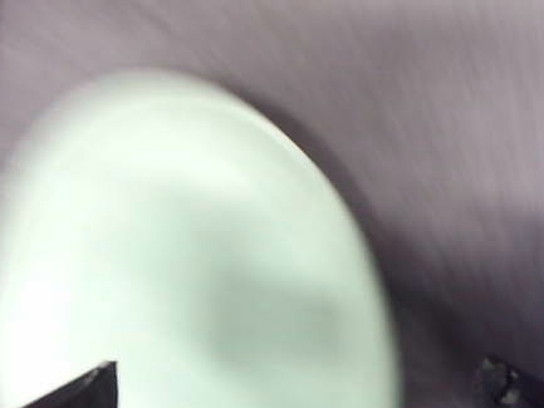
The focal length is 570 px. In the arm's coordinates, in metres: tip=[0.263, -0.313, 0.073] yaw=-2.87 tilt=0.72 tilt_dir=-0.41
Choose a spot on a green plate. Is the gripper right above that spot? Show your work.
Green plate: at (167, 239)
Where the gripper would land: (398, 358)
Error right in the image ≈ -0.095 m
Error up in the image ≈ 0.043 m
Image right, in the arm's axes = (cos(yaw), sin(yaw)) = (cos(-2.87), sin(-2.87)) = (-0.963, -0.268)
Image up, in the arm's axes = (-sin(yaw), cos(yaw)) = (0.268, -0.963)
Move = error right × image right + error up × image up = -0.095 × (-0.963, -0.268) + 0.043 × (0.268, -0.963) = (0.103, -0.016) m
New position = tip + move = (0.263, -0.313) + (0.103, -0.016) = (0.366, -0.329) m
Distance to move = √(0.103² + (-0.016)²) = 0.104 m
Lined up (within 0.02 m)? 0.104 ≥ 0.02, so no
